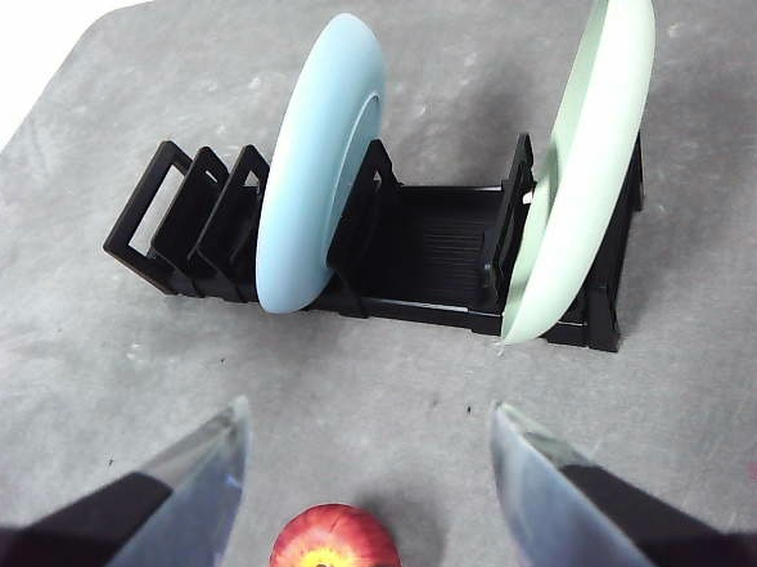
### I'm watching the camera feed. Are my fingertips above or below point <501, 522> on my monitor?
above

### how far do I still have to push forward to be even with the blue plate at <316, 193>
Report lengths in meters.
0.200

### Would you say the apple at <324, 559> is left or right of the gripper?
left

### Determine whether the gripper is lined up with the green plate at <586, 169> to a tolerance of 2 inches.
no

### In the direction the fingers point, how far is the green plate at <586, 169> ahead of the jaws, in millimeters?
118

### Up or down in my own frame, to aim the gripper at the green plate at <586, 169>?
up

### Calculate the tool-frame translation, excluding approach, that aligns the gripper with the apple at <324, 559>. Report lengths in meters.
0.025 left, 0.167 down

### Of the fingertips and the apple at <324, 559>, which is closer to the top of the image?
the fingertips

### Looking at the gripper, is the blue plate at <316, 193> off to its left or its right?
left

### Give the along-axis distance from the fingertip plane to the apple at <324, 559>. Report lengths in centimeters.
12.7

